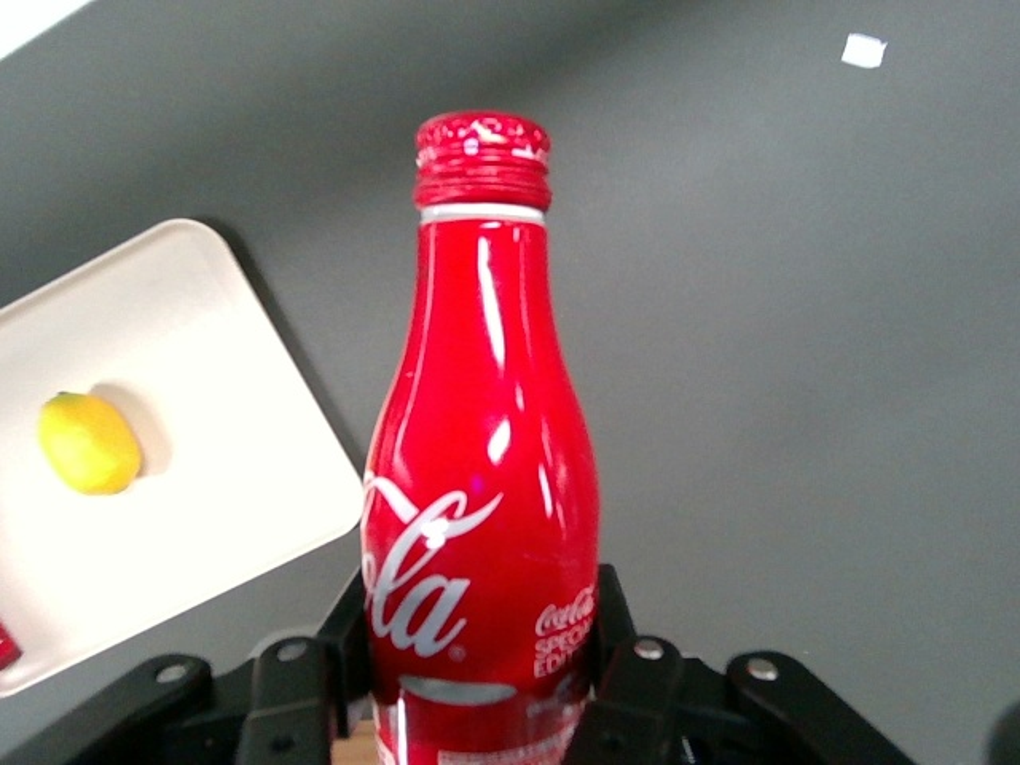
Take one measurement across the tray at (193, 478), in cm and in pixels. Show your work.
Real span ≈ 27.7 cm
Edge pixels: (36, 291), (189, 608)
Apparent span = √((189 − 36)² + (608 − 291)²) = 352 px
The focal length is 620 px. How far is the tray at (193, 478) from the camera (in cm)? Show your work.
Distance from the camera = focal length × real span ÷ apparent span = 620 × 27.7 ÷ 352 = 48.8 cm
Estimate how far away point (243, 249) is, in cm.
45.9
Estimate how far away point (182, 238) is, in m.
0.46
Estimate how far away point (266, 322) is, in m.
0.47
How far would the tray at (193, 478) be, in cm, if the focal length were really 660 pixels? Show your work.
Distance from the camera = focal length × real span ÷ apparent span = 660 × 27.7 ÷ 352 = 51.9 cm
